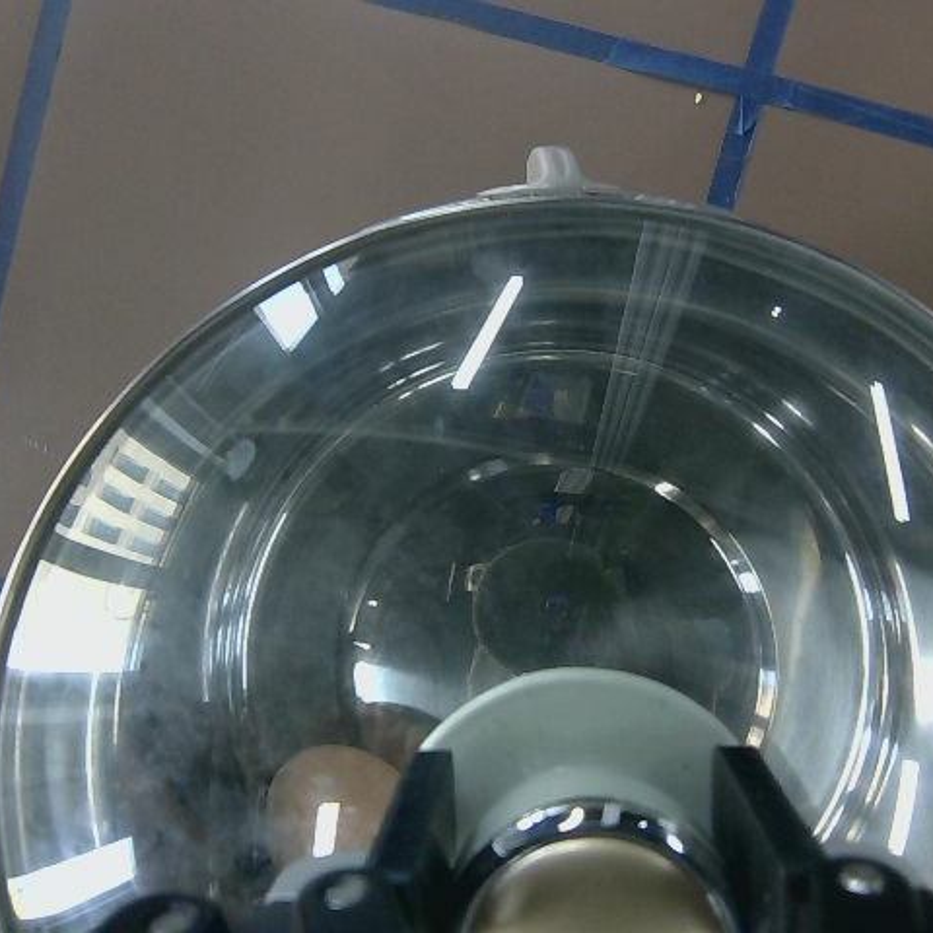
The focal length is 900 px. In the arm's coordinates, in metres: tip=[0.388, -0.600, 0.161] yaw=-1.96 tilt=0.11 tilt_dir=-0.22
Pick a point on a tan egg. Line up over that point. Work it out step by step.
Tan egg: pixel (333, 792)
Where the gripper would land: (579, 798)
Gap right in the image ≈ -0.064 m
Gap up in the image ≈ -0.027 m
Image right, in the arm's axes = (cos(yaw), sin(yaw)) = (cos(-1.96), sin(-1.96)) = (-0.379, -0.925)
Image up, in the arm's axes = (-sin(yaw), cos(yaw)) = (0.925, -0.379)
Move = gap right × image right + gap up × image up = -0.064 × (-0.379, -0.925) + (-0.027) × (0.925, -0.379) = (-0.001, 0.069) m
New position = tip + move = (0.388, -0.600) + (-0.001, 0.069) = (0.387, -0.531) m
Distance to move = √((-0.001)² + 0.069²) = 0.069 m
Lined up before the move (within 0.02 m)? 0.069 ≥ 0.02, so no
